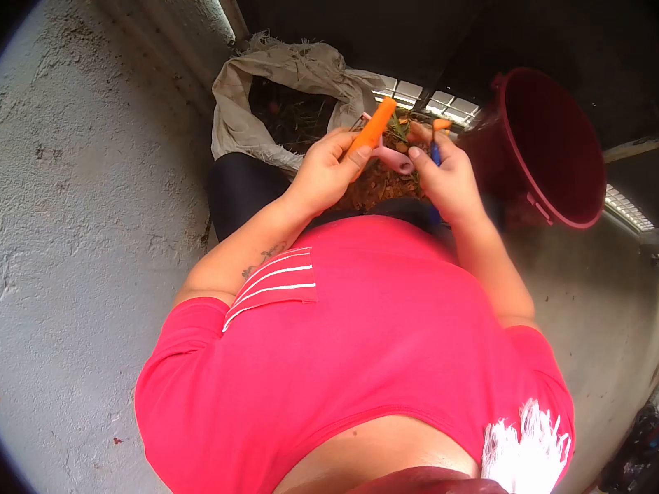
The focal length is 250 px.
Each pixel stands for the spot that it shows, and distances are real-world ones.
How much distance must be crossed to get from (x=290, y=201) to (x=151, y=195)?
52.6 cm

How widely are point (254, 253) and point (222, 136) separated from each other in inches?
17.09

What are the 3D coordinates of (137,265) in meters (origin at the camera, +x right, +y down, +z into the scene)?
(-0.516, 0.049, 0.535)

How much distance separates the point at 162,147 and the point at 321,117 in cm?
47.2

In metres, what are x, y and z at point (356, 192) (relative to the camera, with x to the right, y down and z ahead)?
(0.095, -0.189, 0.868)

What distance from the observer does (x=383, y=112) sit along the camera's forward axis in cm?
25.3

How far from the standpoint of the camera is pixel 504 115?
0.378m

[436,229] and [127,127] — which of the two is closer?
[436,229]

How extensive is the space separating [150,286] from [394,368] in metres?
0.711

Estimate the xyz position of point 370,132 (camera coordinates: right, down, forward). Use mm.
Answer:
(47, -135, 273)

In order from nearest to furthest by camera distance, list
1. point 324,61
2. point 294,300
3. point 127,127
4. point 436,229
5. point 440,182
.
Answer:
1. point 294,300
2. point 440,182
3. point 436,229
4. point 127,127
5. point 324,61

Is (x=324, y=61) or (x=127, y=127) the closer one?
(x=127, y=127)

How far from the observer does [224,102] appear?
20.95 inches

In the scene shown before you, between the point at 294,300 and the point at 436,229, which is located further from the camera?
the point at 436,229

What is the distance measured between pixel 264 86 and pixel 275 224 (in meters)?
0.664

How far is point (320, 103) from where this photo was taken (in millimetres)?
661

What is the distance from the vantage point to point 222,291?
12.94 inches

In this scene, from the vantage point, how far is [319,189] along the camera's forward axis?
283 mm

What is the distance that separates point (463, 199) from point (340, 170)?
146 millimetres

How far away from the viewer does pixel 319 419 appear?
0.153 m

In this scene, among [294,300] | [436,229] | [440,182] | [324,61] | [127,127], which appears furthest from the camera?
[324,61]

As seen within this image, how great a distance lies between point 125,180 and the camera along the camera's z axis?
450 mm

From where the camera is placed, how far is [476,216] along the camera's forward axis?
25.9cm
